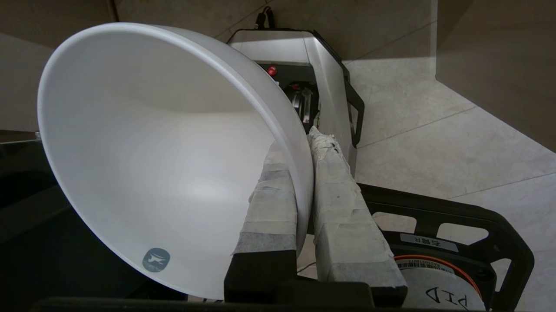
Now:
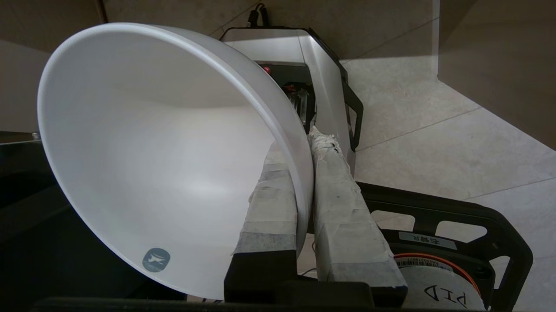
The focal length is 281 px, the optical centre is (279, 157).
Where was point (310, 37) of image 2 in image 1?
[314, 38]
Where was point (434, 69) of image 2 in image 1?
[432, 69]
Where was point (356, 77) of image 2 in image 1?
[358, 77]
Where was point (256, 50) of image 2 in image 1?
[263, 51]
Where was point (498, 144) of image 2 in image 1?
[494, 142]
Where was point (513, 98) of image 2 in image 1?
[500, 96]
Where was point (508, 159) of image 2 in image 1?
[503, 156]
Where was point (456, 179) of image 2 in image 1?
[453, 175]
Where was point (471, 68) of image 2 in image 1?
[465, 69]
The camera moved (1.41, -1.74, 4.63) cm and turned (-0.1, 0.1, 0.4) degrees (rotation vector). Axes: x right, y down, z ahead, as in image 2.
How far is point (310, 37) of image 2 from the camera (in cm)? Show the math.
In image 1: (314, 38)
Lens distortion: small
With the camera's turn undone = (314, 38) rotated by (0.1, -0.1, -0.4) degrees = (313, 37)
Disparity in x = 313 - 310 = 3 px, too small to triangulate
Estimated depth: about 80.2 cm
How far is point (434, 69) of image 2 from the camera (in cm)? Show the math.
In image 1: (432, 69)
Lens distortion: small
With the camera's turn undone = (432, 69) rotated by (0.1, -0.1, -0.4) degrees = (431, 67)
Disparity in x = 431 - 434 = -3 px, too small to triangulate
Estimated depth: about 96.1 cm
